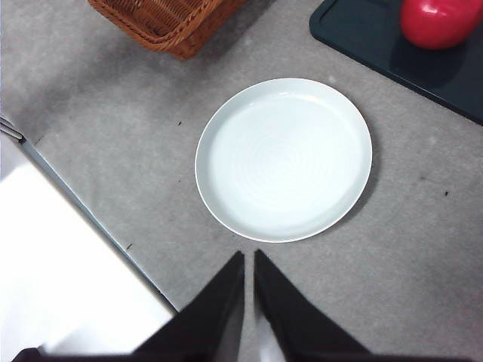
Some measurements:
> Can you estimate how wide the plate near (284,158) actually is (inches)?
approximately 7.3 inches
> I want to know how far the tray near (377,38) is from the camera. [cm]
approximately 38.6 centimetres
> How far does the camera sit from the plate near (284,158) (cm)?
approximately 36.8 centimetres
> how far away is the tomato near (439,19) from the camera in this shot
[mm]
approximately 317 millimetres
